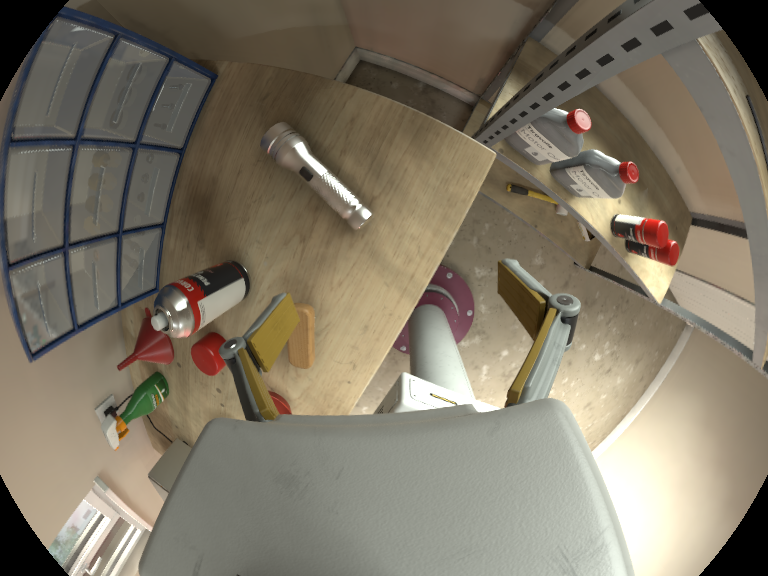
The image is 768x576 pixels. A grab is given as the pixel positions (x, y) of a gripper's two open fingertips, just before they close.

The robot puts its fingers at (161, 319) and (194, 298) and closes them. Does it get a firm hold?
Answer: Yes

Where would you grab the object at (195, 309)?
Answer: [[159, 283], [190, 341]]

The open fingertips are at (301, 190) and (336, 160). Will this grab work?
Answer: Yes

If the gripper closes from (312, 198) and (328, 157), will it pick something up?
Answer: Yes

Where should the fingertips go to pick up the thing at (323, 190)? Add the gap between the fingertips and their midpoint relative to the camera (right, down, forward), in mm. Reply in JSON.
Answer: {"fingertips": [[306, 193], [336, 162]], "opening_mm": 52, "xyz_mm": [-75, -132, 283]}

